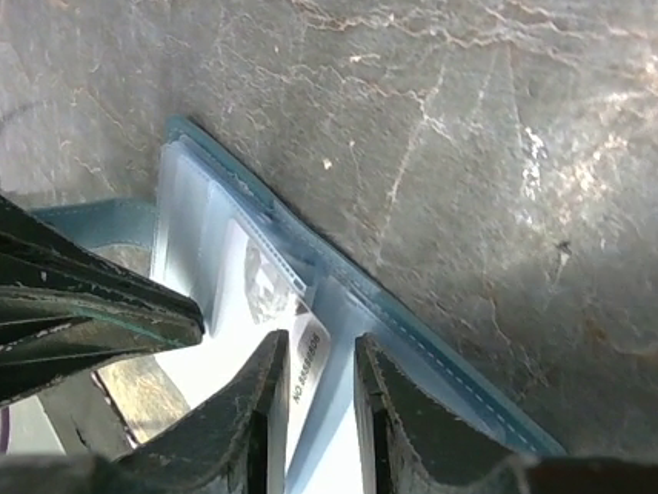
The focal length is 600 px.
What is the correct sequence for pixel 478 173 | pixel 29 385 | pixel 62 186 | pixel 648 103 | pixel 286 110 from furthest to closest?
1. pixel 62 186
2. pixel 29 385
3. pixel 286 110
4. pixel 478 173
5. pixel 648 103

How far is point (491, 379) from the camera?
5.13 inches

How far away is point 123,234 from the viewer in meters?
0.223

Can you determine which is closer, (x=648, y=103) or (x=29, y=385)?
(x=648, y=103)

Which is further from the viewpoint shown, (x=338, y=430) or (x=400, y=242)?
(x=338, y=430)

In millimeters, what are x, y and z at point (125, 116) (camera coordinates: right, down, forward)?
(-80, -51, 238)

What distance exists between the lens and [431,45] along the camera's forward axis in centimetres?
12.4

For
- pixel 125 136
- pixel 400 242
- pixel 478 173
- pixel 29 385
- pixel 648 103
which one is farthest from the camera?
pixel 125 136

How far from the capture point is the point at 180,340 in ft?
0.640

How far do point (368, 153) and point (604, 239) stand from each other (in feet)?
0.192

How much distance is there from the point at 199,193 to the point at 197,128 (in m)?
0.024

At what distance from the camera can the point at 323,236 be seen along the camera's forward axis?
16.3 cm

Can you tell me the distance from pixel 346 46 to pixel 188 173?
0.071 metres

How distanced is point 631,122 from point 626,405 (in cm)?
5.0

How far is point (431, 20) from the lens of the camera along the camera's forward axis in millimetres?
123

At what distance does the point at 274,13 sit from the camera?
0.519 ft

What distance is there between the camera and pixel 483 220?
123mm

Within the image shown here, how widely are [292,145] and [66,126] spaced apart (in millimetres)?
172

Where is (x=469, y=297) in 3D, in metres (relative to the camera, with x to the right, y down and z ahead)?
(0.030, 0.011, 0.130)

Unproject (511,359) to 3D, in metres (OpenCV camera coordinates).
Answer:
(0.038, 0.024, 0.125)

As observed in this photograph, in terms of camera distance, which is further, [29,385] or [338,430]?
[29,385]

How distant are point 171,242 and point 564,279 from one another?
0.138 metres

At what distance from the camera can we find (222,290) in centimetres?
18.7
